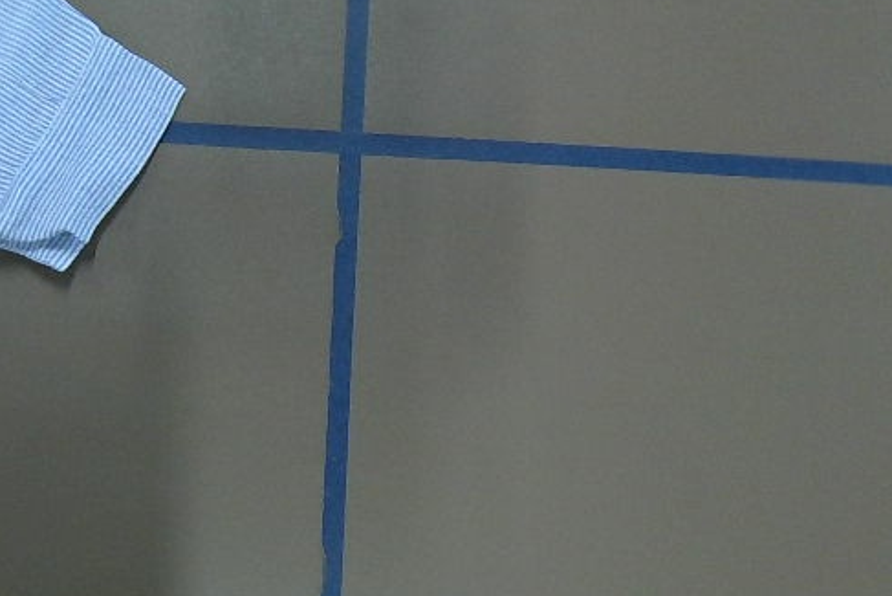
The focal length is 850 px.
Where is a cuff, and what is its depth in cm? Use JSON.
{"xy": [110, 123], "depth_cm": 37.5}
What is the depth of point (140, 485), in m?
0.374
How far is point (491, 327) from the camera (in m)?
0.383
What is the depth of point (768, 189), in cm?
39.0
